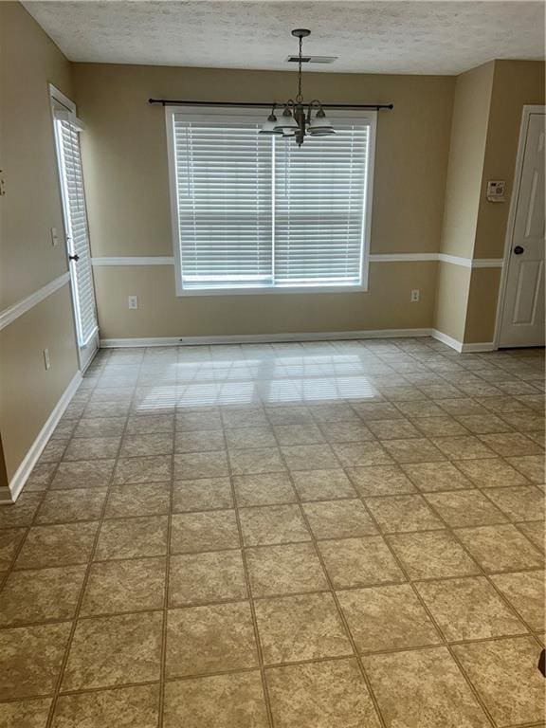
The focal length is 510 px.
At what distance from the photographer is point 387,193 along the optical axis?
16.3 ft

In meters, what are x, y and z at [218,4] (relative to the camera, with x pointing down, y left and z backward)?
(-2.05, 0.31, -2.93)

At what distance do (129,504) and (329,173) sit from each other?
145 inches

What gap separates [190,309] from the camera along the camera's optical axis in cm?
501

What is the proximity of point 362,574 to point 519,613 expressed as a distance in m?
0.56

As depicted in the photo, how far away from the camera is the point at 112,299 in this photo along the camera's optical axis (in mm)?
4883

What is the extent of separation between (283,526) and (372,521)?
0.40 metres

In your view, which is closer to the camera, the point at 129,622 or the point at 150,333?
the point at 129,622

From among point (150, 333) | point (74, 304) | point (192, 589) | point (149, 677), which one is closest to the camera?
point (149, 677)

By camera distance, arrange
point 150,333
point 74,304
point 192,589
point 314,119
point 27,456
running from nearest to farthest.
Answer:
point 192,589
point 27,456
point 314,119
point 74,304
point 150,333

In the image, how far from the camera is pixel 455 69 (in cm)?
446

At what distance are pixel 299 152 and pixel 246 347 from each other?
1899 mm

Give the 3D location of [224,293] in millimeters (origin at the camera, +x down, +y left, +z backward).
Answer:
(-689, 476, -5004)

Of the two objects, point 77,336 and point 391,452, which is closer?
point 391,452

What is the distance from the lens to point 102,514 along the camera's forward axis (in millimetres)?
2383

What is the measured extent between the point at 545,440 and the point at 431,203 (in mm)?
2822

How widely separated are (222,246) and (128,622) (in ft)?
12.3

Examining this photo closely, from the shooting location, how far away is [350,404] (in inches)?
143

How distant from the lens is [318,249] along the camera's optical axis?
507 cm

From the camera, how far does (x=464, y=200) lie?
4.69 metres

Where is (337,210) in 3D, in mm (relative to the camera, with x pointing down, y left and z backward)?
(-1488, -631, -4984)

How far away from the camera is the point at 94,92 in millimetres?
4344

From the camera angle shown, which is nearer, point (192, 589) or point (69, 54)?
point (192, 589)
